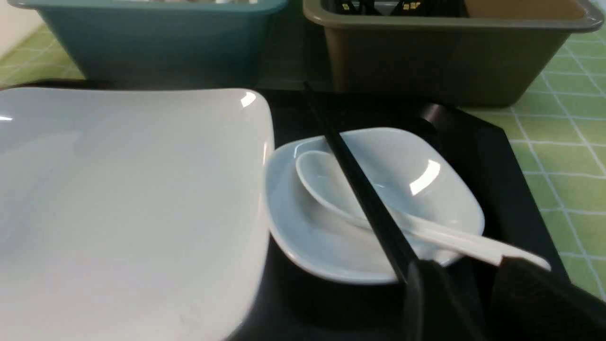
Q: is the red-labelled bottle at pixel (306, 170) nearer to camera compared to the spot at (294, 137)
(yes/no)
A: I'd need a view that shows the red-labelled bottle, and this one doesn't.
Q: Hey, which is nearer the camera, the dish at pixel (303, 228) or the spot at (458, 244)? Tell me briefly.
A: The spot at (458, 244), by the look of it.
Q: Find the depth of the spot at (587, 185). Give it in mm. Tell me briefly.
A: Around 327mm.
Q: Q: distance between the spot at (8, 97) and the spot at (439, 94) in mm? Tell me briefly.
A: Best guess: 364mm.
